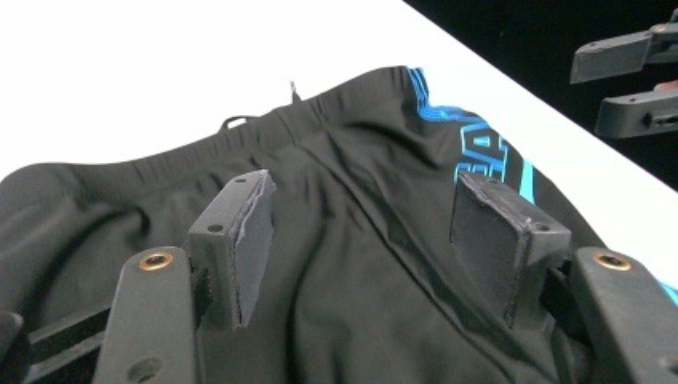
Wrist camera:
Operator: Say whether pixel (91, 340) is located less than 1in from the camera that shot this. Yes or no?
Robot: no
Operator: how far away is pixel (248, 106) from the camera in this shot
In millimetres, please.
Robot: It's about 293mm away.
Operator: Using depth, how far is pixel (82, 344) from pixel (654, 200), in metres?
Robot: I get 0.480m.
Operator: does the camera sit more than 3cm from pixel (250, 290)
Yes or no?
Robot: yes
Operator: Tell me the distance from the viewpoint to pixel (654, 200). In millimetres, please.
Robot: 359mm or so.
